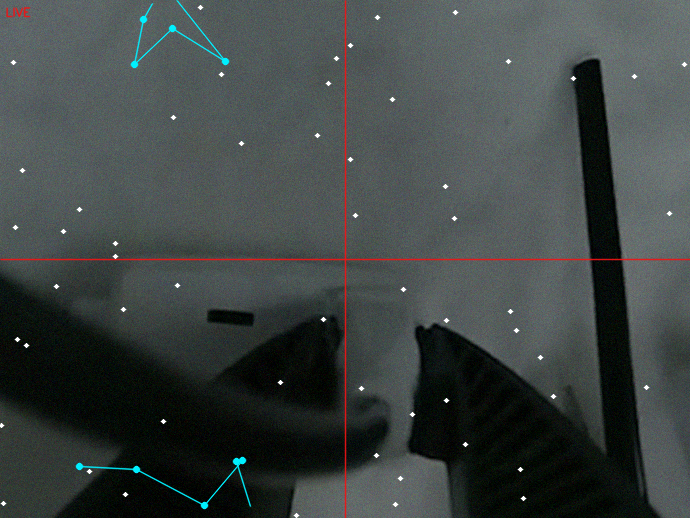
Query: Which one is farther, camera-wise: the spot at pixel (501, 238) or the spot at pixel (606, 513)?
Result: Measured from the camera, the farther of the spot at pixel (501, 238) and the spot at pixel (606, 513) is the spot at pixel (501, 238).
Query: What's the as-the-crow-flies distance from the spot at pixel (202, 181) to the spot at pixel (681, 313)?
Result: Measured in 3D, the distance from the spot at pixel (202, 181) to the spot at pixel (681, 313) is 8.2 centimetres.
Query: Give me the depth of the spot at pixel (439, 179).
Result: The distance from the camera to the spot at pixel (439, 179) is 14.1 centimetres.
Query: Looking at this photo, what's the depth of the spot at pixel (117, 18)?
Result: The camera sees the spot at pixel (117, 18) at a depth of 13.9 centimetres.
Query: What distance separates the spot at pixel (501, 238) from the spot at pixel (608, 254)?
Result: The real-world distance between the spot at pixel (501, 238) and the spot at pixel (608, 254) is approximately 1.8 centimetres.
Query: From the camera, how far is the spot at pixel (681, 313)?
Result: Along the camera's viewing axis, the spot at pixel (681, 313) is 14.1 centimetres out.
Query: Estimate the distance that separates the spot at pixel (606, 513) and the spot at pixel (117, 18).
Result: A string stretched from the spot at pixel (606, 513) to the spot at pixel (117, 18) would measure 10.3 centimetres.
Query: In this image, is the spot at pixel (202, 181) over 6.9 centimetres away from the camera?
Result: Yes
